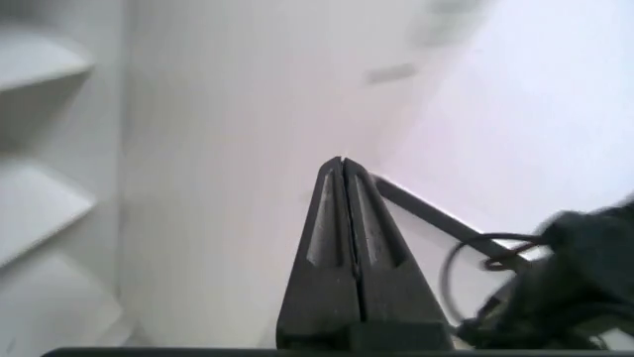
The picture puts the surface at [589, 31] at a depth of 36.5cm.
